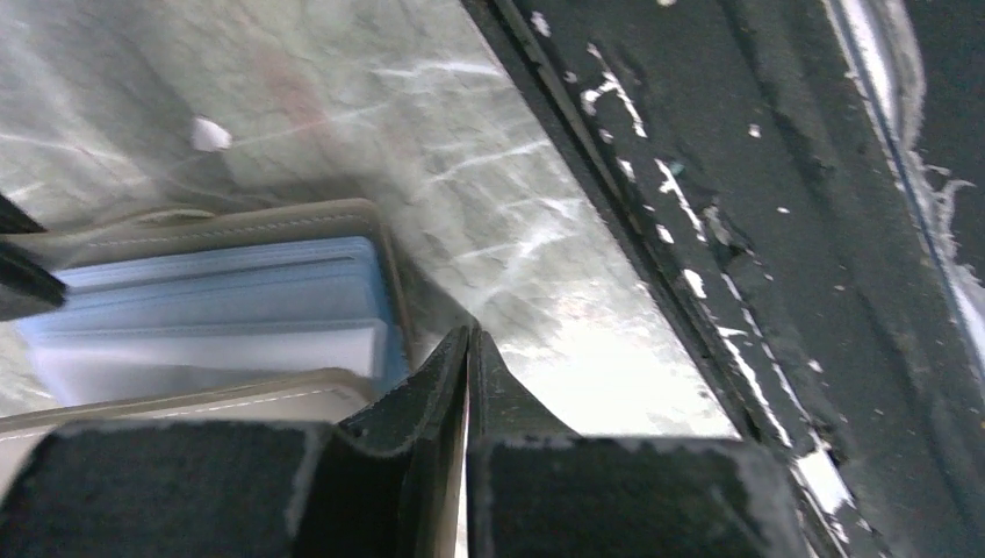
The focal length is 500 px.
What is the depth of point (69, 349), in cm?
13.0
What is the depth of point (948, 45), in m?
0.12
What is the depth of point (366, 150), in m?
0.13
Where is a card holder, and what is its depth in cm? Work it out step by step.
Location: (96, 366)
Edge pixels: (36, 371), (386, 346)
Apparent span = sqrt((386 - 36)^2 + (371 - 346)^2) = 351 px
Physical span ≈ 9.3 cm
Distance from the camera = focal length * physical span / apparent span = 500 * 9.3 / 351 = 13.2 cm
